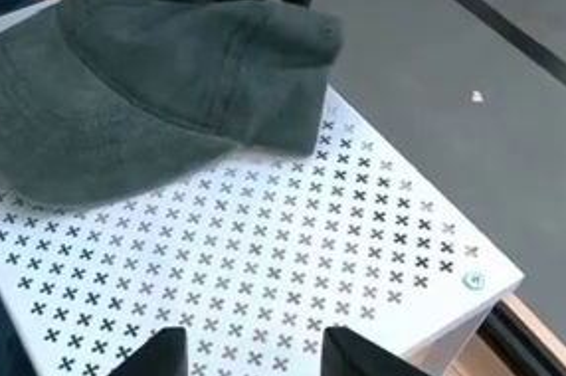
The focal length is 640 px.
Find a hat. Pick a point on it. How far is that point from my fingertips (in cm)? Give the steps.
Where the fingertips would meet: at (263, 351), depth ≈ 10.9 cm
Hat: at (153, 76), depth ≈ 32.6 cm
Ahead = object depth − fingertip depth = 32.6 − 10.9 = 21.7 cm
Right of the fingertips ≈ -3.5 cm
Down from the fingertips ≈ -10.3 cm
Straight-line distance = √(ahead² + right² + down²) = √(21.7² + (-3.5)² + (-10.3)²) = 24.3 cm
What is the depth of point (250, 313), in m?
0.293
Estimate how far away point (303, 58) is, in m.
0.334
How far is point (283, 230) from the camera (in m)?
0.319
